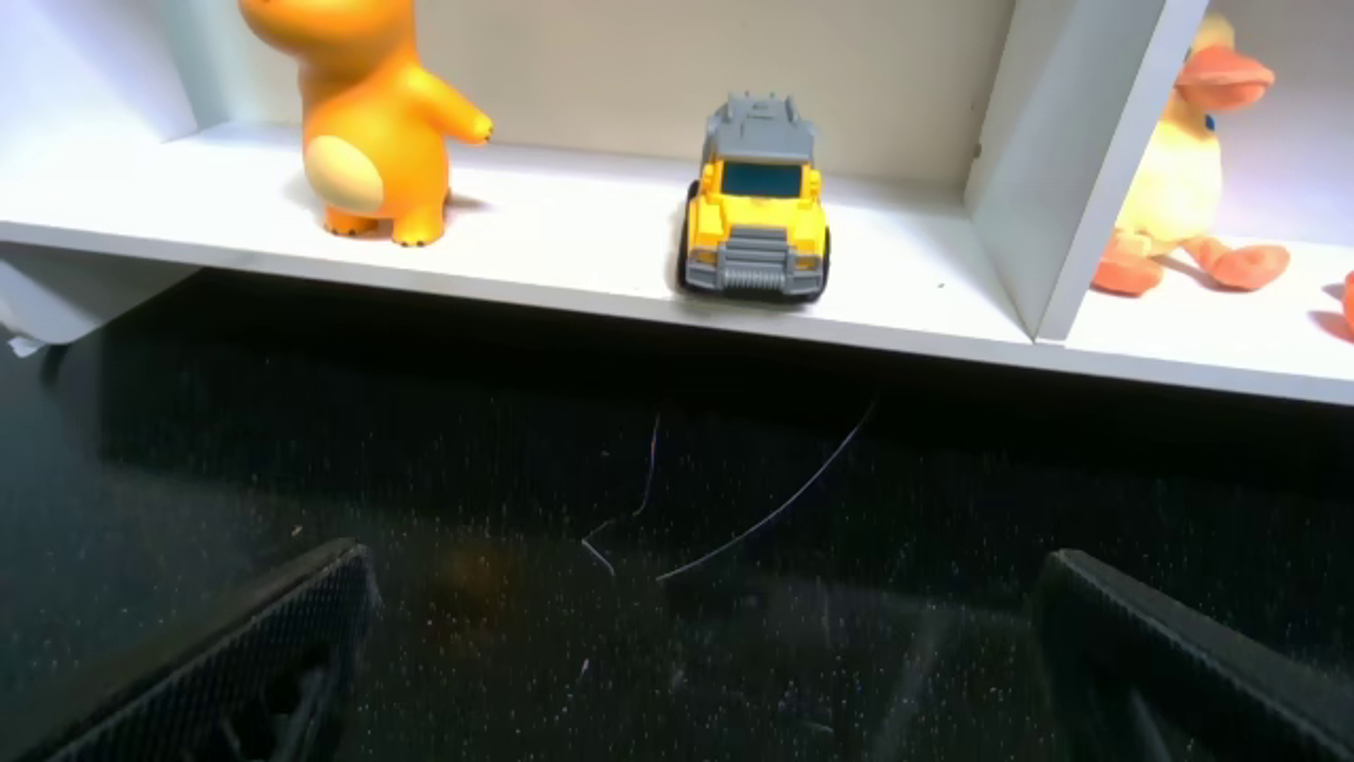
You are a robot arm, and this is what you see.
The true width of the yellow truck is 53 millimeters.
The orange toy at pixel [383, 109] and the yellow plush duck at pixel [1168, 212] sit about 356 millimeters from each other.
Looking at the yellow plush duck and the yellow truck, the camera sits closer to the yellow truck.
